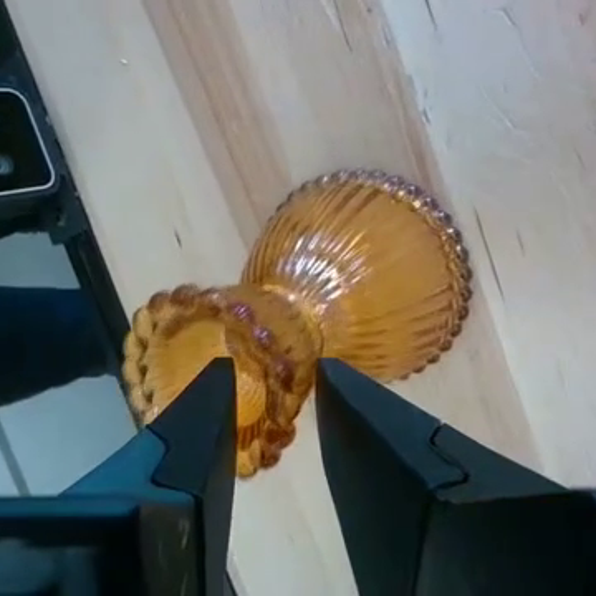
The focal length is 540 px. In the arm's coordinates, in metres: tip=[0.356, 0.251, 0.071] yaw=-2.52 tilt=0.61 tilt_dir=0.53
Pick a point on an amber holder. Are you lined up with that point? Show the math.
Amber holder: pixel (330, 307)
Where the gripper would land if lowered vertically: (288, 388)
Error right in the image ≈ -0.007 m, ignoring height (the point only appears right of the landing spot because of the viewpoint)
Error up in the image ≈ 0.007 m
Image right, in the arm's axes = (cos(yaw), sin(yaw)) = (cos(-2.52), sin(-2.52)) = (-0.813, -0.582)
Image up, in the arm's axes = (-sin(yaw), cos(yaw)) = (0.582, -0.813)
Move = error right · image right + error up · image up = -0.007 · (-0.813, -0.582) + 0.007 · (0.582, -0.813) = (0.010, -0.002) m
New position = tip + move = (0.356, 0.251) + (0.010, -0.002) = (0.366, 0.249) m
Distance to move = √(0.010² + (-0.002)²) = 0.010 m
Lined up (within 0.02 m)? 0.010 < 0.02, so yes
